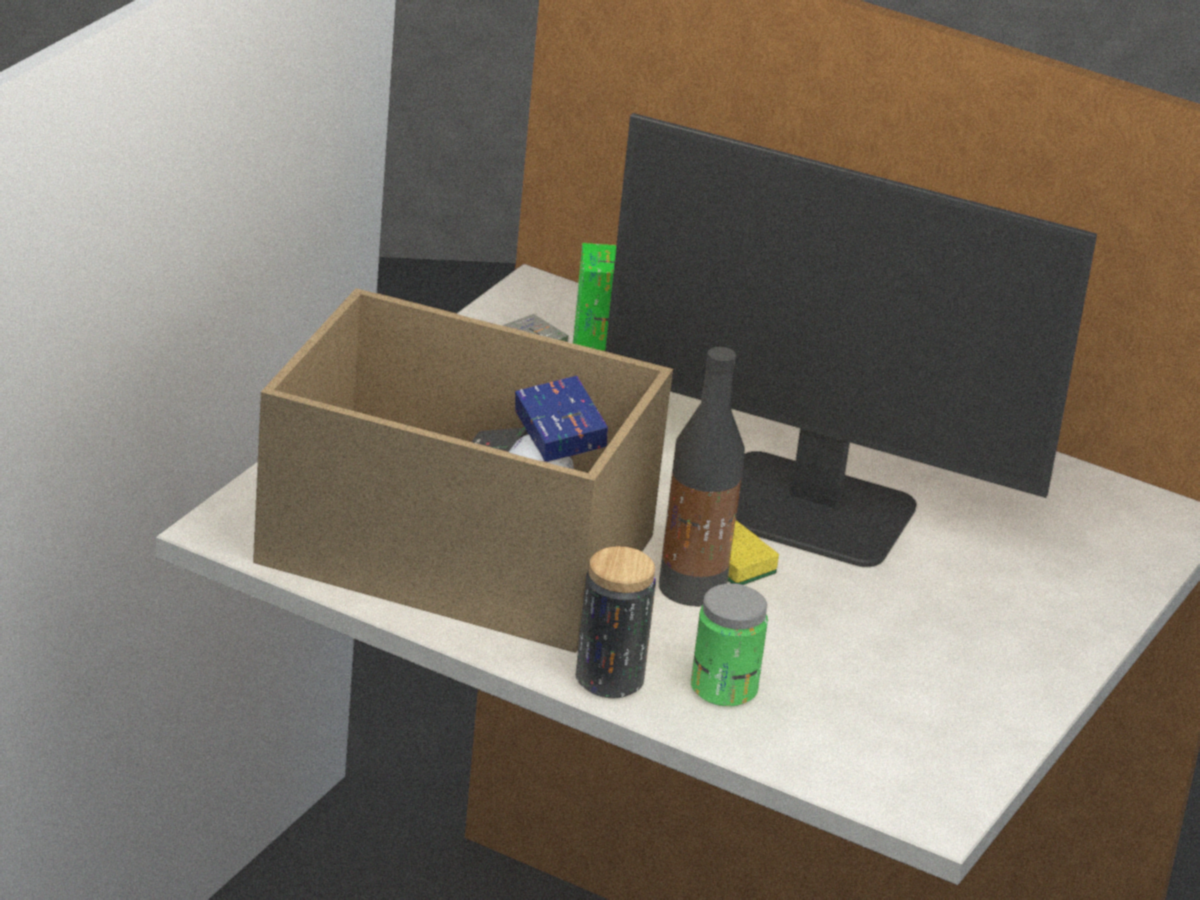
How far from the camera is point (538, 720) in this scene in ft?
15.568

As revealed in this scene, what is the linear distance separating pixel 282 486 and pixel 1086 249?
90.4 cm

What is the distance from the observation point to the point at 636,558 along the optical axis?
357.5cm

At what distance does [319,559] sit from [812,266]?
0.637m

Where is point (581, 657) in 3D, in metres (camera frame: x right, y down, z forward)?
(-0.020, 0.219, 3.607)

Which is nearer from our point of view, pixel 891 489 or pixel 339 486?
pixel 339 486

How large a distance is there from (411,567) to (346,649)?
3.914ft

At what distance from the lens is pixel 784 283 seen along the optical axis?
12.587ft

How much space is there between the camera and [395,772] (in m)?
5.029

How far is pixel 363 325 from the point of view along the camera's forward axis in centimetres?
388.0

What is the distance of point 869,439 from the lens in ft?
12.757

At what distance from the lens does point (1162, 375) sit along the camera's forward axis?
4020mm

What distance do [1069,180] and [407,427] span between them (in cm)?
87.4

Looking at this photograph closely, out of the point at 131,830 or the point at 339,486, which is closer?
the point at 339,486

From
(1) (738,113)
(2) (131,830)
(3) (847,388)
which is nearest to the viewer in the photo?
(3) (847,388)

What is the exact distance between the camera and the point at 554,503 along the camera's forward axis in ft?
11.804

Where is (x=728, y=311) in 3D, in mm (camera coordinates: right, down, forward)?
(146, -157, 3881)

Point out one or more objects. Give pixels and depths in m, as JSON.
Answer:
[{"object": "box", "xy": [561, 419], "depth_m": 3.727}, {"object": "bottle", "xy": [703, 491], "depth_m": 3.701}]
